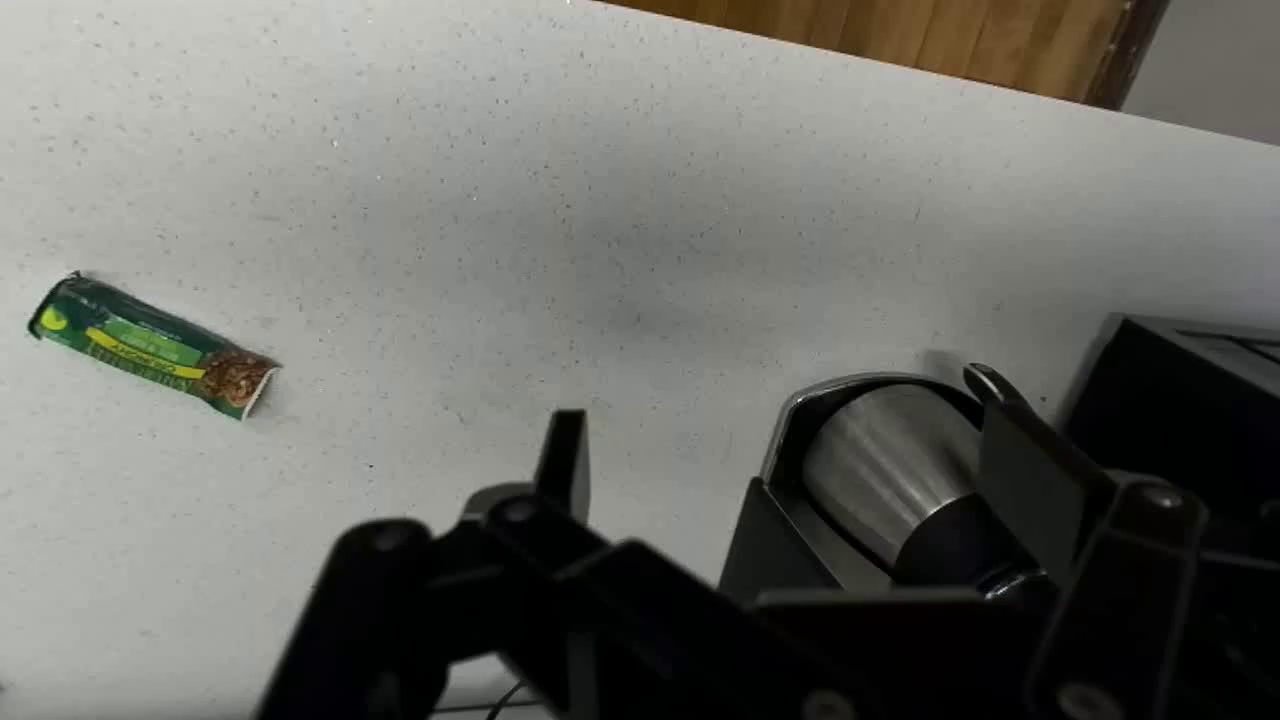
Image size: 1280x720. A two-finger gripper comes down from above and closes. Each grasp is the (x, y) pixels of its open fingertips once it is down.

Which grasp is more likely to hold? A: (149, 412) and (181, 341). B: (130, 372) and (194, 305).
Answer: B

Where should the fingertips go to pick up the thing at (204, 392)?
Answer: [[134, 383], [187, 293]]

